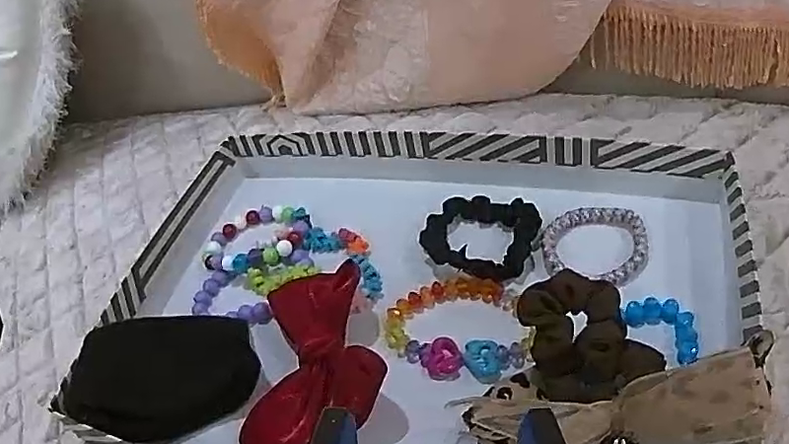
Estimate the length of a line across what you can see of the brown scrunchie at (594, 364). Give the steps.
Physical span ≈ 4.2 cm
Edge pixels: (532, 361), (621, 314)
Span in the image = √((621 − 532)² + (361 − 314)²) = 101 px
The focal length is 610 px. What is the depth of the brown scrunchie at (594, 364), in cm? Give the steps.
Depth = focal length × physical span ÷ span in the image = 610 × 4.2 ÷ 101 = 25.4 cm
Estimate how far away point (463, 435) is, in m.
0.263
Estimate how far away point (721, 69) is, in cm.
36.1
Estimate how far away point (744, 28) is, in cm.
33.6
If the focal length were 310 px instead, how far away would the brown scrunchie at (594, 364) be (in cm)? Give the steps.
Depth = focal length × physical span ÷ span in the image = 310 × 4.2 ÷ 101 = 12.9 cm
